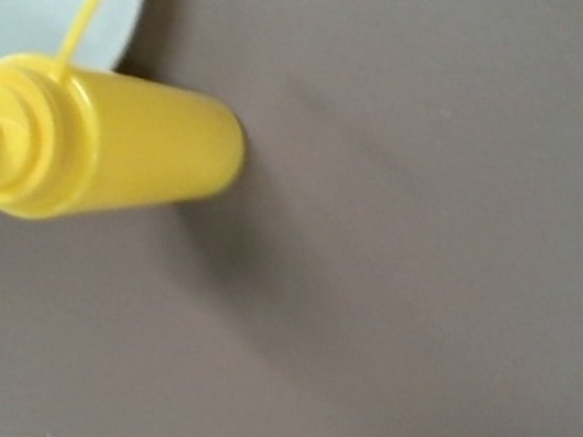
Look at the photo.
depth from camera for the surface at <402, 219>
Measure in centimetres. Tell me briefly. 31.7 cm, roughly.
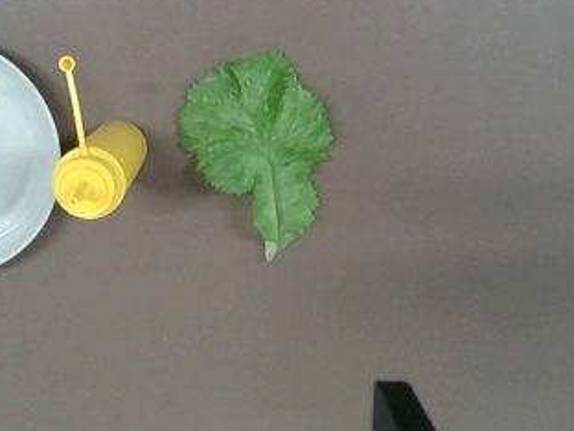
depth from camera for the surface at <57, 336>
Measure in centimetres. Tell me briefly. 61.7 cm, roughly.
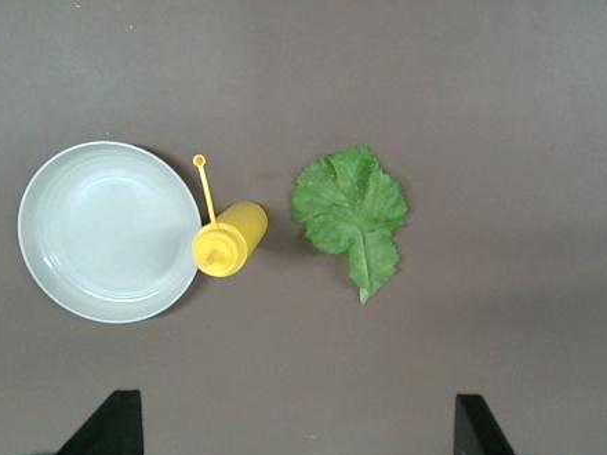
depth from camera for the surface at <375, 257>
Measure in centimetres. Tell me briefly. 57.4 cm, roughly.
